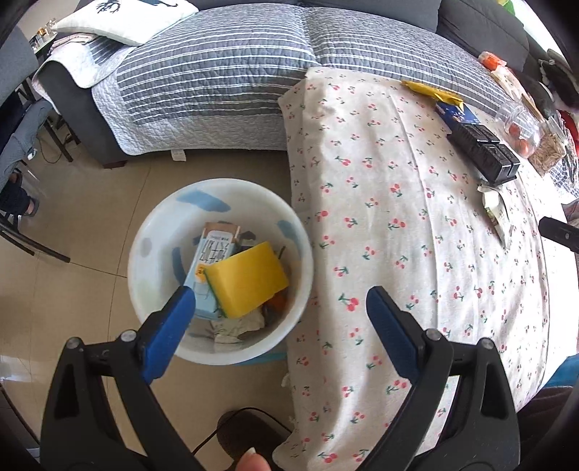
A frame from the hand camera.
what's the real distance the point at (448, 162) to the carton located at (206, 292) I'd say 34.6 centimetres.
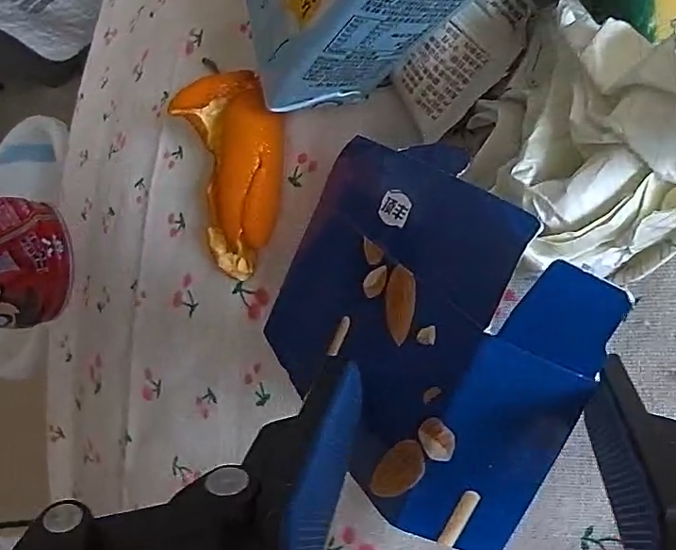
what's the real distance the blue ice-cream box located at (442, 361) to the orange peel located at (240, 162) I'd say 11.3 centimetres.
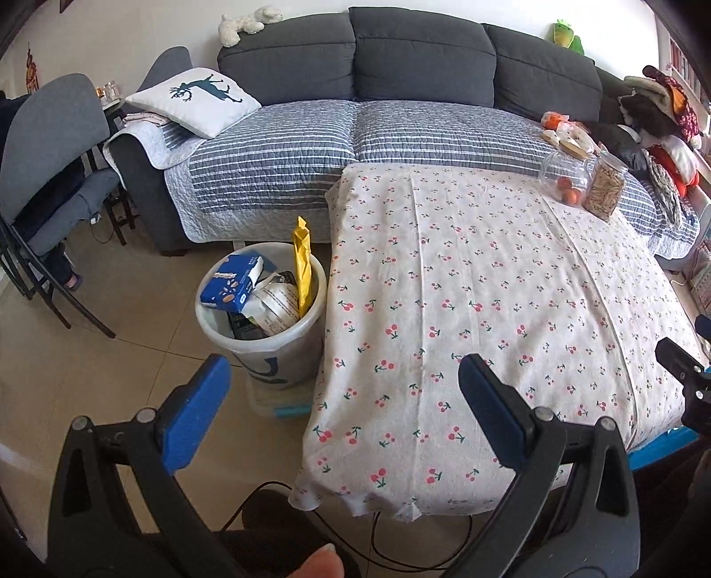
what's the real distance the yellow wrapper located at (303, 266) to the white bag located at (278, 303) I'd say 5.8 centimetres.
